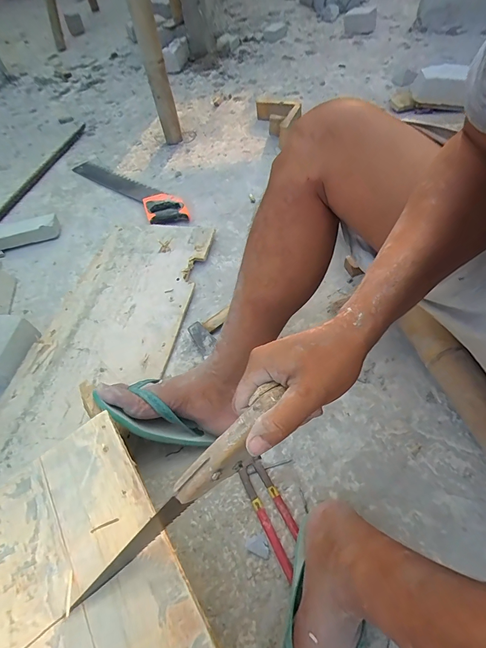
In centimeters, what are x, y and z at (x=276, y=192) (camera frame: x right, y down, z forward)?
(4.7, -18.6, 47.9)

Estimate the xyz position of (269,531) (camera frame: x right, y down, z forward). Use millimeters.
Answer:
(39, 304, 497)

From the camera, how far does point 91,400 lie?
527 mm

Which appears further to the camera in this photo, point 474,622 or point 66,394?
point 66,394

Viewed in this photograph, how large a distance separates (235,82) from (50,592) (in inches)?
66.56

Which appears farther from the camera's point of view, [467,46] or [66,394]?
[467,46]

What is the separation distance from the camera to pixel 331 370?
0.270m

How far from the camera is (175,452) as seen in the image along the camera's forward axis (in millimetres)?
588

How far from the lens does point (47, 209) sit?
103.9 cm

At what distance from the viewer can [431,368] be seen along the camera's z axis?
0.566 m

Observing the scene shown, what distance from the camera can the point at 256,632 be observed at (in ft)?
1.456

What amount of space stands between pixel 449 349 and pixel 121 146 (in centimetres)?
119.2

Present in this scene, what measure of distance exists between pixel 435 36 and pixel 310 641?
199.2cm

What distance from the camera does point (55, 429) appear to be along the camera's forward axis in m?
0.613

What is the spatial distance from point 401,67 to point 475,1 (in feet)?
1.560

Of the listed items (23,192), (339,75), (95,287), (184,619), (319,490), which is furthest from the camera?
(339,75)

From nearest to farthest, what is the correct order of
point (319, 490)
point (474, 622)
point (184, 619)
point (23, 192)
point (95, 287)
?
point (474, 622) → point (184, 619) → point (319, 490) → point (95, 287) → point (23, 192)

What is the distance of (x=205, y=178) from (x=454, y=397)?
885 millimetres

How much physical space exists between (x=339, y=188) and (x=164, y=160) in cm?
85.5

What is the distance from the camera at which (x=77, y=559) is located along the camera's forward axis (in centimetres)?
38.1

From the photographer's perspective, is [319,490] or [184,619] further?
[319,490]

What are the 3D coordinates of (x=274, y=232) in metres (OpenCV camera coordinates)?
(0.044, -0.128, 0.473)

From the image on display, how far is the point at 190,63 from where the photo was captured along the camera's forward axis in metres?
1.560
